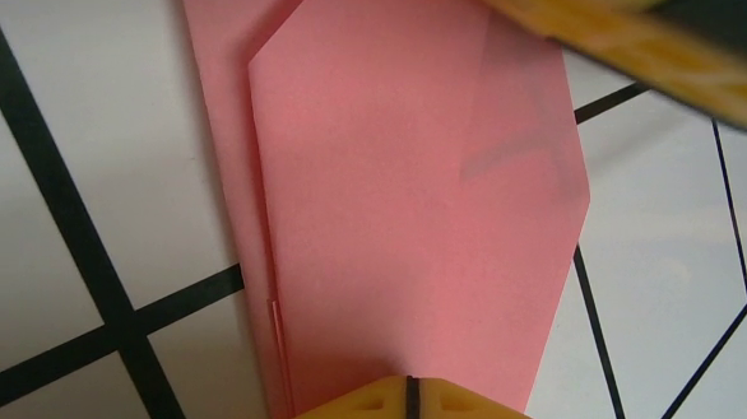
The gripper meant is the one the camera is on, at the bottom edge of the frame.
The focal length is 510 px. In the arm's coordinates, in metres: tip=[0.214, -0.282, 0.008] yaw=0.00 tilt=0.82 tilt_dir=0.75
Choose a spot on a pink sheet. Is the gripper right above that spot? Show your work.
Pink sheet: pixel (397, 144)
Spot straight below the gripper: (397, 398)
Gap right in the image ≈ -0.001 m
Gap up in the image ≈ 0.049 m
Image right, in the arm's axes = (cos(yaw), sin(yaw)) = (cos(0.00), sin(0.00)) = (1.000, 0.000)
Image up, in the arm's axes = (-sin(yaw), cos(yaw)) = (0.000, 1.000)
Move = gap right * image right + gap up * image up = -0.001 * (1.000, 0.000) + 0.049 * (0.000, 1.000) = (-0.001, 0.049) m
Goal = tip + move = (0.214, -0.282) + (-0.001, 0.049) = (0.213, -0.233) m
Length of the move = sqrt((-0.001)^2 + 0.049^2) = 0.049 m
Lined up (within 0.02 m)? 0.049 >= 0.02, so no
